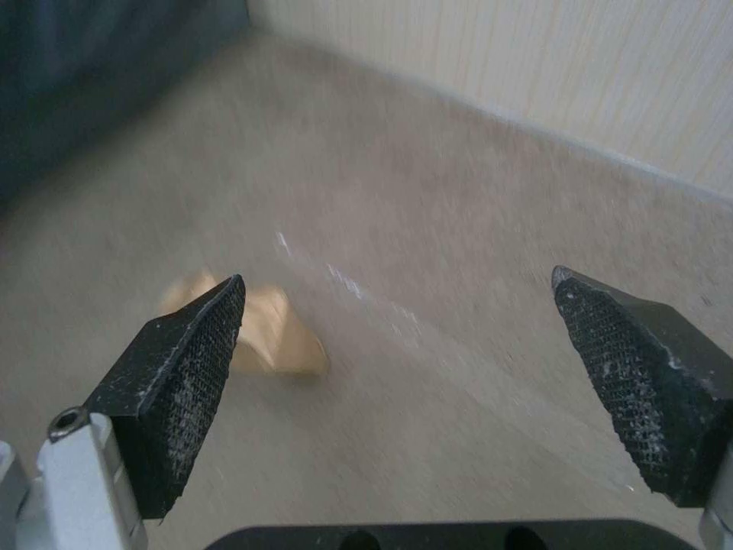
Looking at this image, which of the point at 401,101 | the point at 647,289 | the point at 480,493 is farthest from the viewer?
the point at 401,101

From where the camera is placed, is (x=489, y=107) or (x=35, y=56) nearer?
(x=35, y=56)

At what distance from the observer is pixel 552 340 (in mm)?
502

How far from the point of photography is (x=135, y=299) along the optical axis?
1.654ft

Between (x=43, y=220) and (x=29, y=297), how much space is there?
108mm

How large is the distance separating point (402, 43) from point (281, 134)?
299 mm

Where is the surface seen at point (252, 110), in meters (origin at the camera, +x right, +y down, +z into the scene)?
(-0.220, -0.239, 0.710)

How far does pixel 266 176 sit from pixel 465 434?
43.3cm

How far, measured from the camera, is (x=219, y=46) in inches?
31.48

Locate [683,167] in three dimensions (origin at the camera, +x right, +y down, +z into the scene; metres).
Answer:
(0.554, -0.143, 0.645)

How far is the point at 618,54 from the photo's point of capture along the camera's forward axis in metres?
0.605

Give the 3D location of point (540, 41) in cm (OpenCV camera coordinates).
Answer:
(30.6, -31.1, 65.0)

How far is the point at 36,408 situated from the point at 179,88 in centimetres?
49.4

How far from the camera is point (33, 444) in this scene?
0.414m

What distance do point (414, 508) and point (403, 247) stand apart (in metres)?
0.278

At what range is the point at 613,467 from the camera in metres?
0.427

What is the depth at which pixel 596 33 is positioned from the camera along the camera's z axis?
60.4 cm

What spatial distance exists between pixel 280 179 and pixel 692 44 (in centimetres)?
65.2

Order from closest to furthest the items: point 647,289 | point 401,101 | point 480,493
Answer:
point 480,493, point 647,289, point 401,101

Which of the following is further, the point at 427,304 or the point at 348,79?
the point at 348,79

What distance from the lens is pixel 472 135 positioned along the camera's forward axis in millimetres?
699

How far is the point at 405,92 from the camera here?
75.6 cm

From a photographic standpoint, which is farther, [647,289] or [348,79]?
[348,79]
